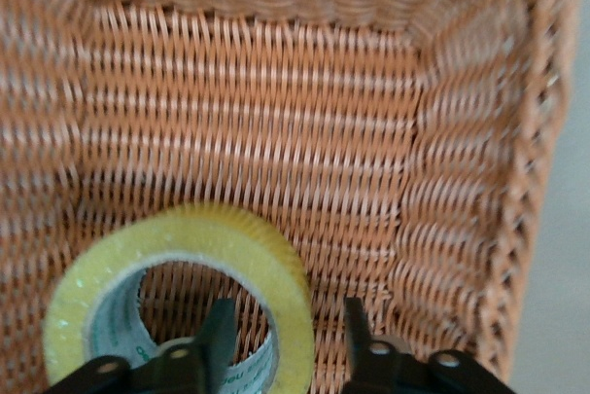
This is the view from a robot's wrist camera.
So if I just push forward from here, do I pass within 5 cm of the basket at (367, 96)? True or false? false
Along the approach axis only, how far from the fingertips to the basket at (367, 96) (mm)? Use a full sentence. Along where the gripper points, the separation between its tips and the basket at (367, 96) is 45 mm.
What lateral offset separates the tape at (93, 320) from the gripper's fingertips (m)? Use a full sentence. The left/right gap between the gripper fingers and the tape at (93, 320) measures 0.084 m to the left.
